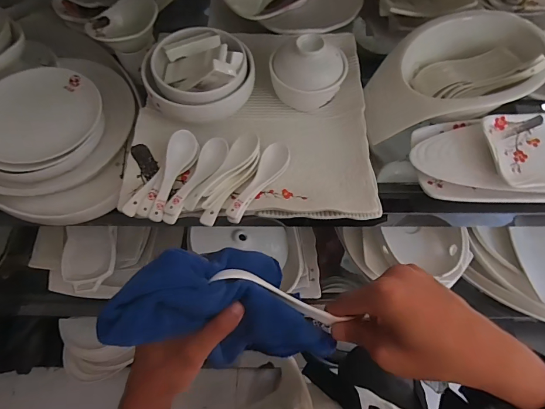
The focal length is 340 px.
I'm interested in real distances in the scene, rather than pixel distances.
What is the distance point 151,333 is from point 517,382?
247mm

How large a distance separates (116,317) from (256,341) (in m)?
0.129

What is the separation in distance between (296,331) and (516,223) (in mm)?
639

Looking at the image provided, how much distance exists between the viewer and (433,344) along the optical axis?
0.236 metres

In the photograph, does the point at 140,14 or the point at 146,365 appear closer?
the point at 146,365

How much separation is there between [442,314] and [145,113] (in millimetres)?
448

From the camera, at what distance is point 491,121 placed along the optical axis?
1.613 ft

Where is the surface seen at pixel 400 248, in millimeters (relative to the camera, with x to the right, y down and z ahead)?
(242, 84, 651)

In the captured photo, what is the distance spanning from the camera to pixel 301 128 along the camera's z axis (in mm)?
509

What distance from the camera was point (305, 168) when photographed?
1.580 feet

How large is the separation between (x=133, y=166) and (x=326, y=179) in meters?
0.258

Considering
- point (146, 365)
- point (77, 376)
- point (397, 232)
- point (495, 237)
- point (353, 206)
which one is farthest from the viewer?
point (77, 376)

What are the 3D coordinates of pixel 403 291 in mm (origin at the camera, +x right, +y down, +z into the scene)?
(94, 63, 247)

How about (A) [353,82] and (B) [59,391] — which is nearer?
(A) [353,82]

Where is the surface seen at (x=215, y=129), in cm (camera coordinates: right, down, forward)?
(-8.5, -11.1, 51.2)

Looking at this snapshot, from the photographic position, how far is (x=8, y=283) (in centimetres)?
82.2

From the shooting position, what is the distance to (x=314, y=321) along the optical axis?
301 millimetres

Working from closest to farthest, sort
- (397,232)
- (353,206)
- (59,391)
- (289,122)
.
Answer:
(353,206), (289,122), (397,232), (59,391)

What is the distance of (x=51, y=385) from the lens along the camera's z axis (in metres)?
1.350

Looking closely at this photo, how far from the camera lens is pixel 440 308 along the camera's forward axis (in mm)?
241

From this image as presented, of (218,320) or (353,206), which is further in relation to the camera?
(353,206)

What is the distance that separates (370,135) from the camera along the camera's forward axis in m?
0.546
